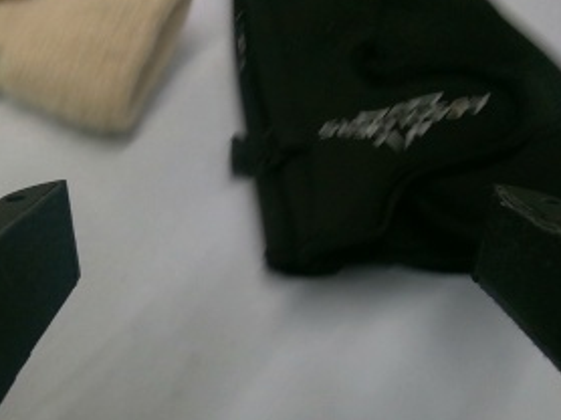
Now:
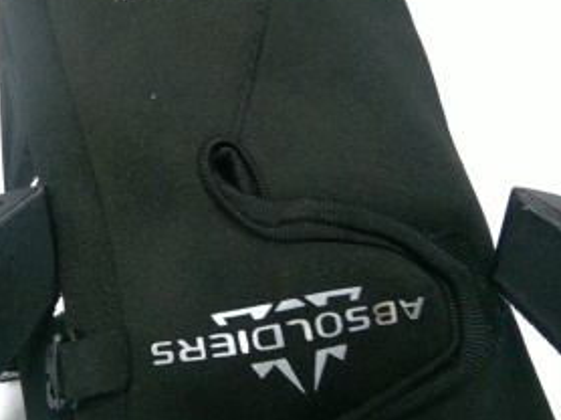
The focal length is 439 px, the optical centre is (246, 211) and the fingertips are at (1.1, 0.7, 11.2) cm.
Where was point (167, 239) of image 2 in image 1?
[334, 103]
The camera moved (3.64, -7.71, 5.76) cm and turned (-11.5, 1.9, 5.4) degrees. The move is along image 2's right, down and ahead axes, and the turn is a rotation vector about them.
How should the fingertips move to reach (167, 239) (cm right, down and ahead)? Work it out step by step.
Match in image 1: (334, 103)
Lens distortion: small
Corrected for the turn = (334, 103) rotated by (11.5, -1.9, -5.4) degrees = (309, -4)
Shift in y = -4 - 239 = -243 px
Pixels from centre = -4 - 211 = -215 px
Depth = (focal length * move down - pixels from centre * move ahead) / shift = (439 * (-7.71) - (-215) * 5.76) / (-243) = (-3384.69 - (-1238.4)) / (-243) = -2146.29 / (-243) = 8.8 cm
Right of the camera = (x - centre x) * depth / focal length = (167 - 246) * 8.8 / 439 = -1.6 cm
Down from the camera = (y - centre y) * depth / focal length = (239 - 211) * 8.8 / 439 = 0.6 cm
Offset = (right, down, depth) - fingertips = (-1.6, 0.6, 8.8) - (1.1, 0.7, 11.2) = (-2.7, -0.1, -2.4) cm
If I closed now, would that point be between the fingertips? maybe
